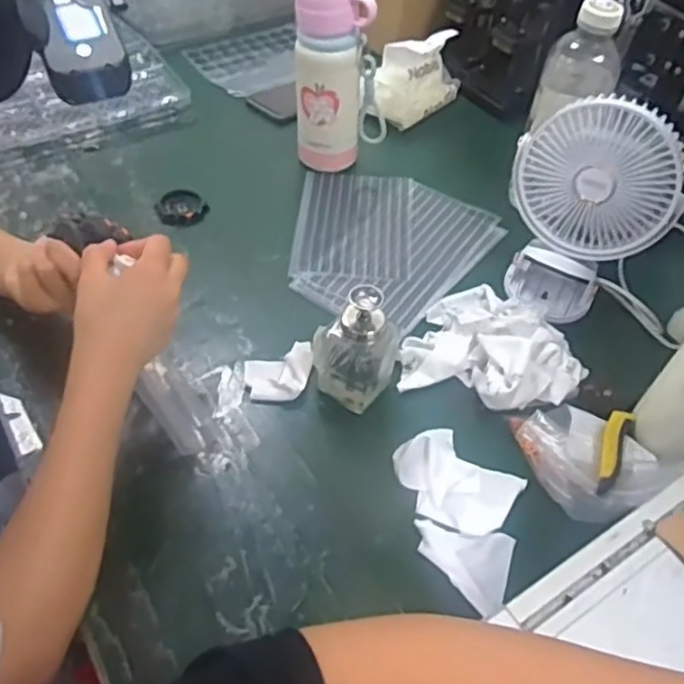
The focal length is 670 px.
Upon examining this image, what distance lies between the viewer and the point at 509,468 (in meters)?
0.573

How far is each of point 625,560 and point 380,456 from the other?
0.237 m

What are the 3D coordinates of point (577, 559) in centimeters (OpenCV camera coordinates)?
(13.4, 12.3, 37.6)

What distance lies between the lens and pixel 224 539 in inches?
20.47

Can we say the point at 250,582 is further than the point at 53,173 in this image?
No

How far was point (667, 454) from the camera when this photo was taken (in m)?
0.543

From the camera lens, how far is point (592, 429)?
0.581 metres

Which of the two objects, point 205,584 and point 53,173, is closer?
point 205,584

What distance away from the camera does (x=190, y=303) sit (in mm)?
678

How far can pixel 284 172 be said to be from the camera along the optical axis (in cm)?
82.9

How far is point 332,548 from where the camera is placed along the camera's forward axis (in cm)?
52.2

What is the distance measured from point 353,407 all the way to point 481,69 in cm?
61.1

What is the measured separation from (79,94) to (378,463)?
0.354 m

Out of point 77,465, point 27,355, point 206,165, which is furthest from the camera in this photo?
point 206,165

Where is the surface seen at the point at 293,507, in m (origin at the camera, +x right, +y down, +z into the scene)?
(-0.039, 0.134, 0.541)

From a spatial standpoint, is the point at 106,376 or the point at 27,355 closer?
the point at 106,376

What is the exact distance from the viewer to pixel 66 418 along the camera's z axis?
0.478 meters

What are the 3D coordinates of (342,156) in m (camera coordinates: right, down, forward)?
(0.001, -0.223, 0.808)

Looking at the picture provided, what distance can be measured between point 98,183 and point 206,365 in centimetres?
31.6

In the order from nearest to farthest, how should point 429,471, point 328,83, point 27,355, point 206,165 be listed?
point 429,471
point 27,355
point 328,83
point 206,165

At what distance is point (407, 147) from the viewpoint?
88.4 centimetres

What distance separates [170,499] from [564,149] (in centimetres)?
47.5

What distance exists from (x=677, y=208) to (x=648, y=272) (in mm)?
132
